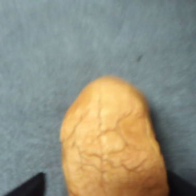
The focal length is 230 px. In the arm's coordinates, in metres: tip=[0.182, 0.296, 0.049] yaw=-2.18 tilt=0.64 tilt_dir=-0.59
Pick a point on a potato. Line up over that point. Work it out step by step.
Potato: at (113, 166)
Spot straight below the gripper: (105, 179)
Gap right in the image ≈ 0.004 m
Gap up in the image ≈ 0.005 m
Image right, in the arm's axes = (cos(yaw), sin(yaw)) = (cos(-2.18), sin(-2.18)) = (-0.572, -0.820)
Image up, in the arm's axes = (-sin(yaw), cos(yaw)) = (0.820, -0.572)
Move = gap right * image right + gap up * image up = 0.004 * (-0.572, -0.820) + 0.005 * (0.820, -0.572) = (0.002, -0.006) m
New position = tip + move = (0.182, 0.296) + (0.002, -0.006) = (0.184, 0.290) m
Distance to move = sqrt(0.002^2 + (-0.006)^2) = 0.006 m
Lined up to begin with (within 0.02 m)? 0.006 < 0.02, so yes
